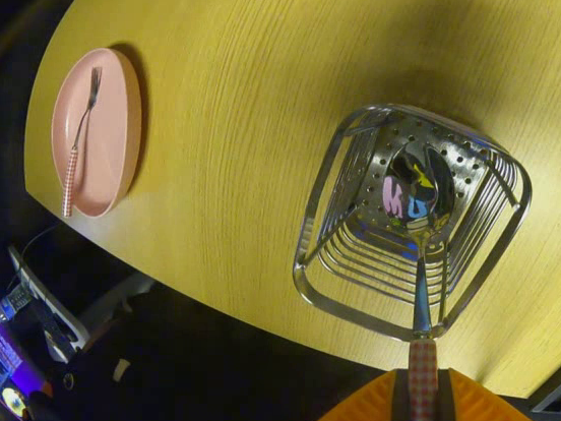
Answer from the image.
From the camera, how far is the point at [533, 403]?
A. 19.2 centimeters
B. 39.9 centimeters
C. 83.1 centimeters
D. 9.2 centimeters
A.
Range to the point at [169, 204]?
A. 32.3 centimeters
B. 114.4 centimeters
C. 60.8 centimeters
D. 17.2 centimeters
A.
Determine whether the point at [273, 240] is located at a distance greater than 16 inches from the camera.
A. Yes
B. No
B.
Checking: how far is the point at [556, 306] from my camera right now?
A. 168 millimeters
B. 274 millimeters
A.
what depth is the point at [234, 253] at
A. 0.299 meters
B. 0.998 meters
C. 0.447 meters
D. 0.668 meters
A.
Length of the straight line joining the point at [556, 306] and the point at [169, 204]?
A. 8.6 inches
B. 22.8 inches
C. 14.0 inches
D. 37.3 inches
C.
